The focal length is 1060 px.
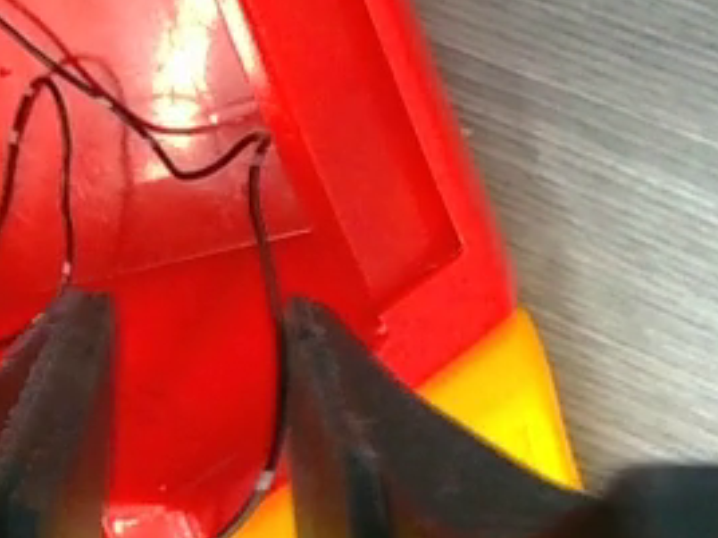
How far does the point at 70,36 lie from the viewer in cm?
19.5

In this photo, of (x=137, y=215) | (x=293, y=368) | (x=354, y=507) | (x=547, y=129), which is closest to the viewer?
(x=354, y=507)

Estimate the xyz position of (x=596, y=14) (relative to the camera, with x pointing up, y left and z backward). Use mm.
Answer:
(42, -38, -175)

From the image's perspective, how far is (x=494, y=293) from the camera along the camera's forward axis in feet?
0.550

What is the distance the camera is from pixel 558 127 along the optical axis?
0.610 ft

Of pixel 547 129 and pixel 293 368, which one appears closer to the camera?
pixel 293 368

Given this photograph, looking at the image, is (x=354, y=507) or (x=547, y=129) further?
(x=547, y=129)

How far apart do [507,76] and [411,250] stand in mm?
43

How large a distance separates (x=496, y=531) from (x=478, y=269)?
95 millimetres

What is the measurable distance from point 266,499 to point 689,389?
9.3 centimetres

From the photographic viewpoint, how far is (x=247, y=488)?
0.148m

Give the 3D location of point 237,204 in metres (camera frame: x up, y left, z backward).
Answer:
(0.013, 0.024, -0.205)

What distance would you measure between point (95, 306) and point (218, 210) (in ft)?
0.239

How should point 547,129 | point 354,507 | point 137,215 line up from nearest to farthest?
point 354,507 → point 547,129 → point 137,215

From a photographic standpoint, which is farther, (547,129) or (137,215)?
(137,215)

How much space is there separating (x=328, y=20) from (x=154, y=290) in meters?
0.086

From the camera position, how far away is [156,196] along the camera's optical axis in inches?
8.20

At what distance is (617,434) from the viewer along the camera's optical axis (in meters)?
0.214

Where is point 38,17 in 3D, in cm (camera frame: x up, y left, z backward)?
(4.9, 6.2, -19.5)

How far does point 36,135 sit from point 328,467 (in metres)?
0.137

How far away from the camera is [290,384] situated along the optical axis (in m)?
0.128

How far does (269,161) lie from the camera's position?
199 mm

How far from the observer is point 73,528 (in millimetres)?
101
